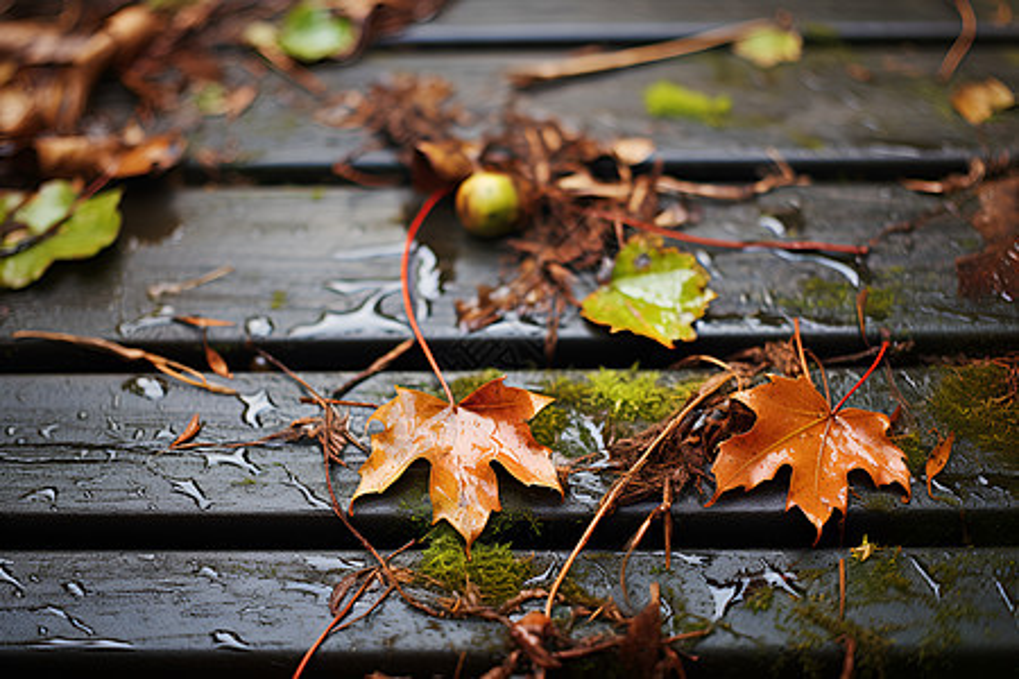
### What does the green apple measure across? I need it in meters. Reply in plain English.
About 0.023m.

### How long is the maple leaf stem @ 737,243 in actual size? I need it in meters. Reply in plain English.
0.099m end to end.

### Give your best guess for how wide the green leaf @ 651,293 is. I need it in meters. Reply in plain English.
Close to 0.041m.

### Grasp planning: width of the orange maple leaf @ 460,449? I need it in meters. Reply in plain English.
About 0.050m, judging by the image.

### The maple leaf stem @ 737,243 is how far from the camera? I need it in meters. Reply in plain English.
I'd estimate 0.310m.

